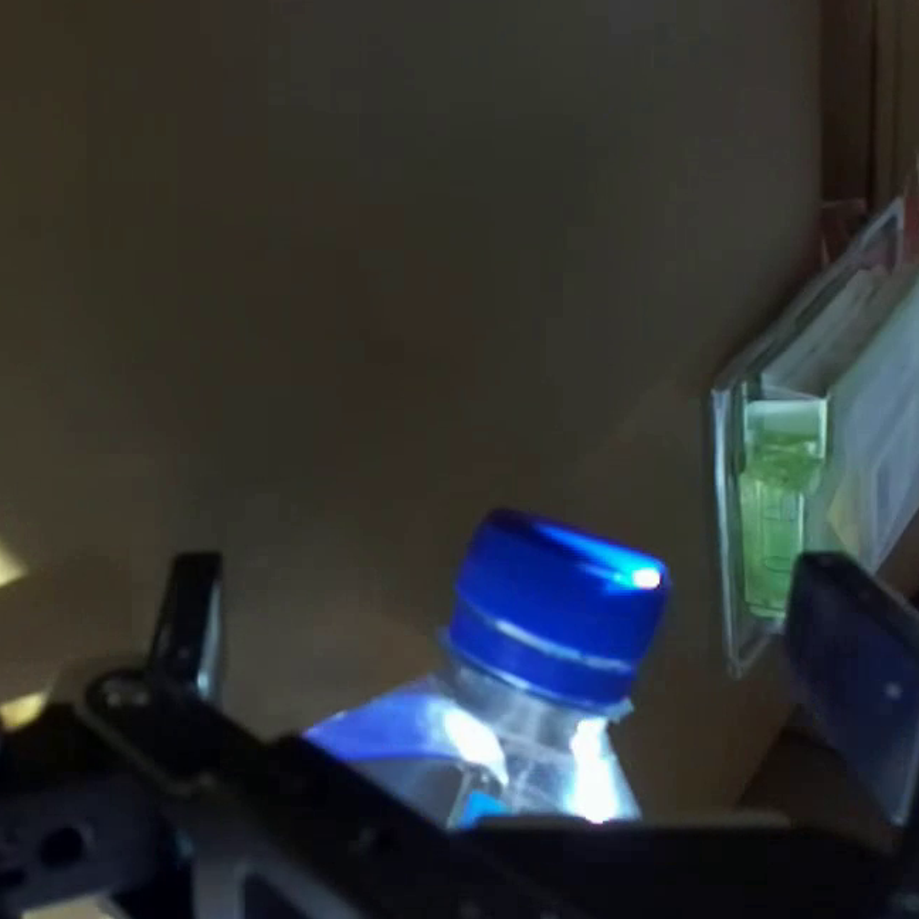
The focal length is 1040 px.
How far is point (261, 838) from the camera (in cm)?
8.7
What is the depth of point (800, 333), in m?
0.261
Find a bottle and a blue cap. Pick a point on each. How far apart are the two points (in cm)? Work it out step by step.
Bottle: at (480, 741), depth ≈ 15.9 cm
Blue cap: at (562, 596), depth ≈ 15.1 cm
Offset in the image plane ≈ 2.5 cm
Depth offset = 15.9 - 15.1 = 0.8 cm
Distance = √(offset in the image plane² + depth offset²) = √(2.5² + 0.8²) = 2.6 cm
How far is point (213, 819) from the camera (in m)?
0.092
